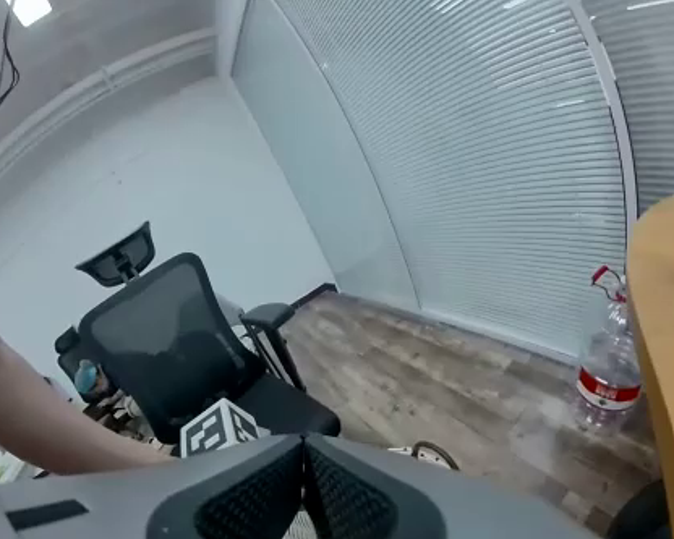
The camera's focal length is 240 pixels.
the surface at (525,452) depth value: 0.58 metres.
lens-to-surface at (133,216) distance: 1.84 metres.
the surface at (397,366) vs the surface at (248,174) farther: The surface at (248,174).
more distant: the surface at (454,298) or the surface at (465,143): The surface at (454,298).
